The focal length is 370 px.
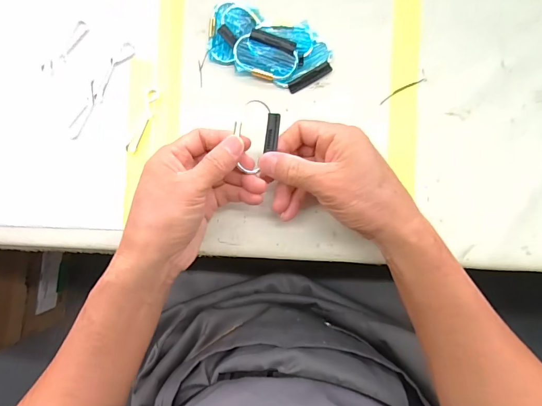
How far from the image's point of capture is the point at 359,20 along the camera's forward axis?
0.343m

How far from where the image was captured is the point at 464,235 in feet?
1.103

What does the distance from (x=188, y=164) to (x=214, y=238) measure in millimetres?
81

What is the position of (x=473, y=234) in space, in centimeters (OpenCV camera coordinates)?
(17.5, 2.8, 33.7)

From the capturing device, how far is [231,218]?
0.339 m

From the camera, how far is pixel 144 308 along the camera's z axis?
10.52 inches

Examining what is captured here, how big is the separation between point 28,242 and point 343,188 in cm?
31.8

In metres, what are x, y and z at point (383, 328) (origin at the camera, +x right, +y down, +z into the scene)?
(0.114, 0.129, 0.390)

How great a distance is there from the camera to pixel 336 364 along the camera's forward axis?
1.106 feet

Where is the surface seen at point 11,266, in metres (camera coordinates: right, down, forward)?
(-0.617, 0.150, 0.832)

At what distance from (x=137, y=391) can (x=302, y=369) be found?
209 millimetres

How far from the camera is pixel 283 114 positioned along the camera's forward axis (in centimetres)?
34.5

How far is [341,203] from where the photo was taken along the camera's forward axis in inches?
10.81

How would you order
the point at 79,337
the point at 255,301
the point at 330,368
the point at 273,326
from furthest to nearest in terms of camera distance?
1. the point at 255,301
2. the point at 273,326
3. the point at 330,368
4. the point at 79,337

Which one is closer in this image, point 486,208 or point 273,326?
point 486,208

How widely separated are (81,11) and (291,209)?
284mm

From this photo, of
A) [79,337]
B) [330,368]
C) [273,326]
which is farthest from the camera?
[273,326]

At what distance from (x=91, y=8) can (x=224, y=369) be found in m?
0.375

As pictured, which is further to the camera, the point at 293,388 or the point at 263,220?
the point at 263,220

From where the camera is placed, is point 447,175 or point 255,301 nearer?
point 447,175

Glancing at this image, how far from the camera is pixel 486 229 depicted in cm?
33.5

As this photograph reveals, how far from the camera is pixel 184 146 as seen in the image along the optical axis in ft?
0.947

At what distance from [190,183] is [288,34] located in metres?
0.176
